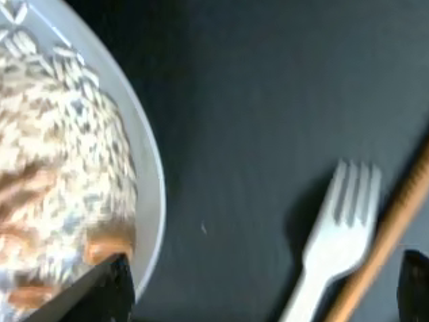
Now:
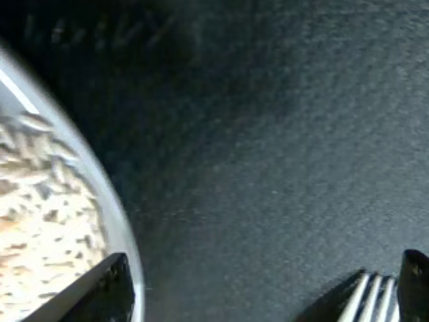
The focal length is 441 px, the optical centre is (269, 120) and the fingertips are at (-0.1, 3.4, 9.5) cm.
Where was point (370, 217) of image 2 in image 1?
[341, 111]
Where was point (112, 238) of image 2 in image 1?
[134, 143]
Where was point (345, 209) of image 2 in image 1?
[320, 106]
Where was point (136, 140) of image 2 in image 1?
[142, 60]
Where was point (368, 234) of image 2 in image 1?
[341, 125]
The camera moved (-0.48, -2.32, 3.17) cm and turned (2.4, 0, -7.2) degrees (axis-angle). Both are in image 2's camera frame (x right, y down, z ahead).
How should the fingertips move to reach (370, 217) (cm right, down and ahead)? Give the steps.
Same point in image 1: (341, 111)
Lens distortion: small
With the camera's turn undone = (341, 111) rotated by (-2.4, 0, 7.2) degrees = (340, 139)
Parallax in y = 139 - 217 = -78 px
Pixels from centre = 139 - 120 = 19 px
Depth = (focal length * move down - pixels from centre * move ahead) / parallax = (441 * (-2.32) - 19 * 3.17) / (-78) = (-1023.12 - 60.23) / (-78) = -1083.35 / (-78) = 13.9 cm
Right of the camera = (x - centre x) * depth / focal length = (370 - 269) * 13.9 / 441 = 3.2 cm
Down from the camera = (y - centre y) * depth / focal length = (217 - 120) * 13.9 / 441 = 3.1 cm
Offset = (right, down, depth) - fingertips = (3.2, 3.1, 13.9) - (-0.1, 3.4, 9.5) = (3.3, -0.3, 4.4) cm
Between the fingers? no
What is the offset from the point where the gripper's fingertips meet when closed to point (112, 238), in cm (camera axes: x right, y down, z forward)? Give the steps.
Same point in image 1: (134, 143)
Lens distortion: small
With the camera's turn undone = (134, 143) rotated by (-2.4, 0, 7.2) degrees = (131, 144)
Parallax in y = 144 - 238 = -94 px
Pixels from centre = 144 - 120 = 24 px
Depth = (focal length * move down - pixels from centre * move ahead) / parallax = (441 * (-2.32) - 24 * 3.17) / (-94) = (-1023.12 - 76.08) / (-94) = -1099.2 / (-94) = 11.7 cm
Right of the camera = (x - centre x) * depth / focal length = (112 - 269) * 11.7 / 441 = -4.2 cm
Down from the camera = (y - centre y) * depth / focal length = (238 - 120) * 11.7 / 441 = 3.1 cm
Offset = (right, down, depth) - fingertips = (-4.2, 3.1, 11.7) - (-0.1, 3.4, 9.5) = (-4.1, -0.3, 2.2) cm
Between the fingers? no
